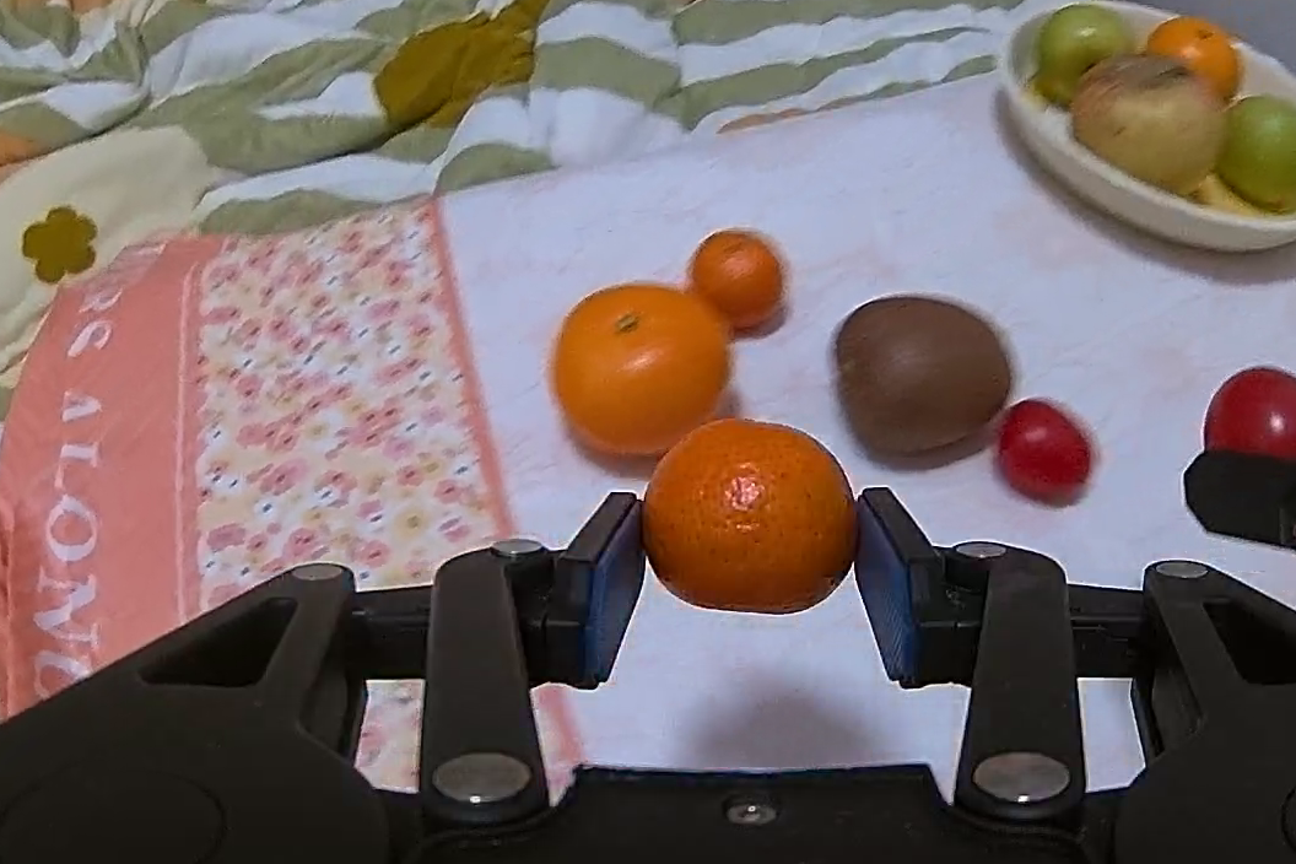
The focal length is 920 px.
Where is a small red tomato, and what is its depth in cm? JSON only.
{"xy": [1045, 451], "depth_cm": 28.2}
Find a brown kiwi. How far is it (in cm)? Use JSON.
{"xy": [922, 368], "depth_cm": 28.5}
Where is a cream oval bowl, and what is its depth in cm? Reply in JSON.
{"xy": [1085, 174], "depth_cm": 38.0}
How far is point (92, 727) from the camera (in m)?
0.057
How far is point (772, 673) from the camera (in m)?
0.247
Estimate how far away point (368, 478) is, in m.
0.282
